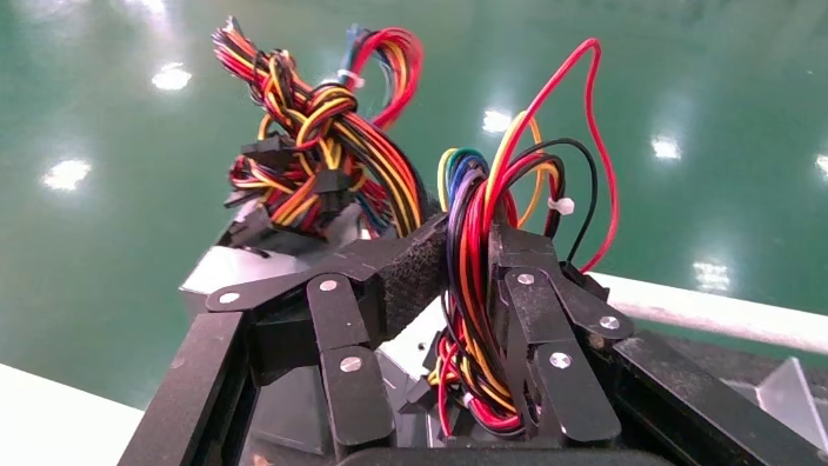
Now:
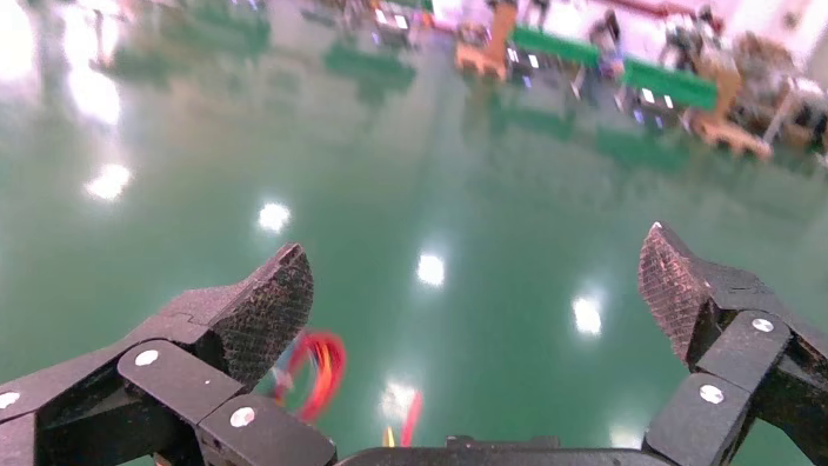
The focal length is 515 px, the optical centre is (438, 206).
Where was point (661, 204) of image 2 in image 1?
[748, 11]
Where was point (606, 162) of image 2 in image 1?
out of view
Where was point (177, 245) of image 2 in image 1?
[241, 110]
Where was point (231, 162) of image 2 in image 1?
[277, 24]
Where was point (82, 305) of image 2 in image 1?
[167, 173]
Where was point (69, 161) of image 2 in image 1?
[124, 42]
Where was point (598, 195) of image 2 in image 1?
[675, 11]
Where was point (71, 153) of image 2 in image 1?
[123, 34]
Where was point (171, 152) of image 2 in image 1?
[216, 21]
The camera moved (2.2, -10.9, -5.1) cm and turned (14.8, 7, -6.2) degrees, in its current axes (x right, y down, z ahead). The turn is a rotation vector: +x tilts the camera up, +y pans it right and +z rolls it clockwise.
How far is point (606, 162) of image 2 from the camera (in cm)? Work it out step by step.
Match in image 1: out of view, so can't triangulate
Estimated depth ≈ 344.1 cm
